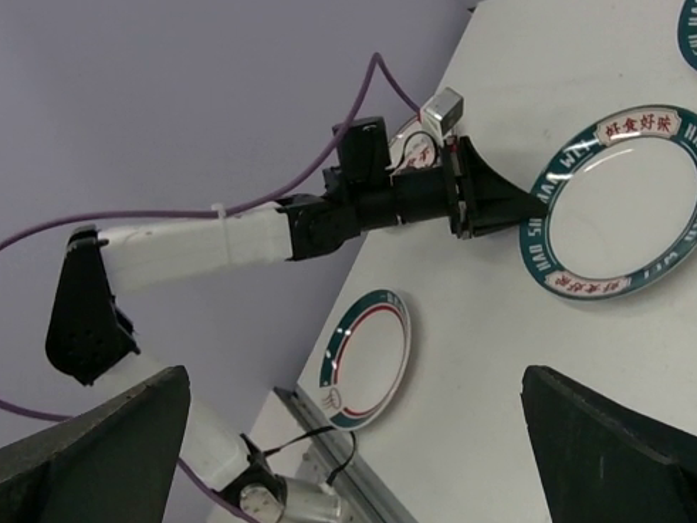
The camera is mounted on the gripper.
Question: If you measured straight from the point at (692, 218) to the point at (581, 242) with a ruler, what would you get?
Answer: They're about 11.0 cm apart.

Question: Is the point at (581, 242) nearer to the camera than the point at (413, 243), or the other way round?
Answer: The point at (581, 242), by the look of it.

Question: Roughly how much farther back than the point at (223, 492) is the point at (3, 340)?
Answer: By about 16.6 cm.

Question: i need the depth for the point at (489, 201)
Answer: It's about 59.3 cm away.

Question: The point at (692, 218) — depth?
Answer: 45.8 cm or so.

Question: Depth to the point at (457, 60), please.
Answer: Close to 90.8 cm.

